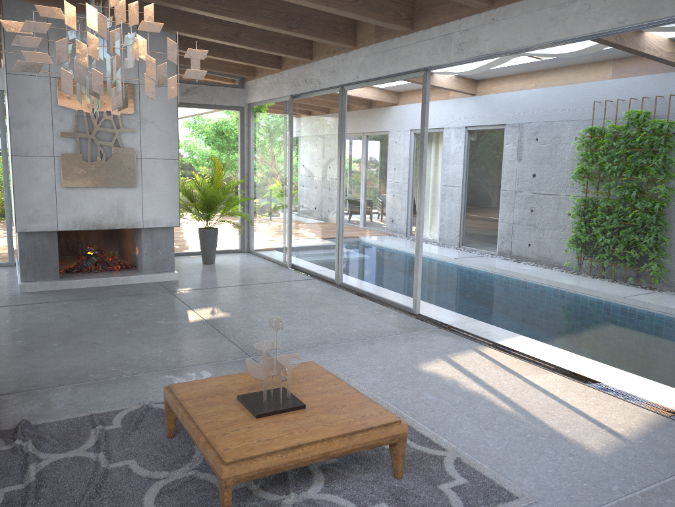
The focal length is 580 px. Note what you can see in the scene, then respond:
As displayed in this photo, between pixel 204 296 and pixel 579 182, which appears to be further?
pixel 579 182

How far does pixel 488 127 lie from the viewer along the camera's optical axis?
11322 mm

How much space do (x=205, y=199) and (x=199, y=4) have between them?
12.2 feet

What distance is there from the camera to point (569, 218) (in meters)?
9.78

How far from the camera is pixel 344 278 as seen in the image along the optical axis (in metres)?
8.17

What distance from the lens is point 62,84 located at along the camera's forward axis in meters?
2.43

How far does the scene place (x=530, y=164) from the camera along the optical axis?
10436 millimetres

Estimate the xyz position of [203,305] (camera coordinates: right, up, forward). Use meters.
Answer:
(-1.60, -0.62, 6.96)

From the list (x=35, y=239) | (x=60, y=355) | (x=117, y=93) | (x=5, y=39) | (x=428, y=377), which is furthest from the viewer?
(x=35, y=239)

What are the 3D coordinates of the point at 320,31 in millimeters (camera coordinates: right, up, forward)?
(-201, 2653, 6991)

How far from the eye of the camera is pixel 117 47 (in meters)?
2.47

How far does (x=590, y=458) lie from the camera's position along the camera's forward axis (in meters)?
3.52

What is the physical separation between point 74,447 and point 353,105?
18.2 feet

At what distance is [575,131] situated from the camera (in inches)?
377

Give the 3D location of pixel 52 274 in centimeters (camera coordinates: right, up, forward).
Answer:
(-374, -27, 768)

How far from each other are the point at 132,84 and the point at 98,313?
310 centimetres

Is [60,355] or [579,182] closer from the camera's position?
[60,355]

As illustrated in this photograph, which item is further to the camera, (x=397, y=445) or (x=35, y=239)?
(x=35, y=239)

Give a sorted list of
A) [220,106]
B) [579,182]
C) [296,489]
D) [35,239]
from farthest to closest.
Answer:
[220,106]
[579,182]
[35,239]
[296,489]

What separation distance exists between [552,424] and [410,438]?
102 cm

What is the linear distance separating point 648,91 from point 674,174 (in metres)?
1.34

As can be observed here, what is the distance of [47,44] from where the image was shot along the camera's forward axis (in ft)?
23.5

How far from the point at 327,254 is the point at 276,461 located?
5.86 meters
